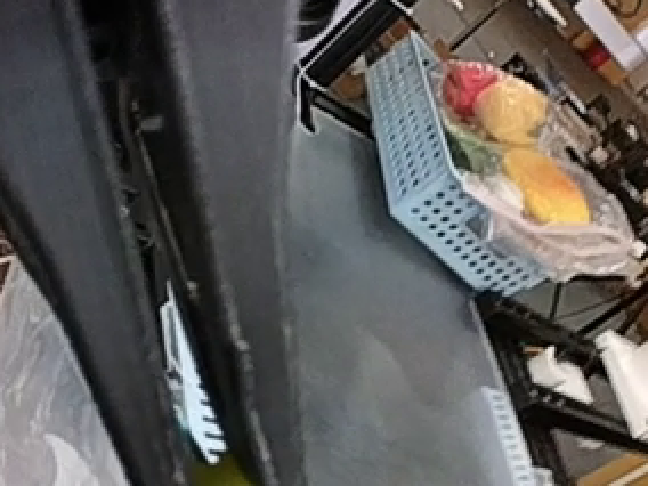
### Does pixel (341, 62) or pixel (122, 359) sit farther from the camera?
pixel (341, 62)

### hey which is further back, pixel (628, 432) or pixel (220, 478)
pixel (628, 432)

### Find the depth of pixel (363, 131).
0.902 metres

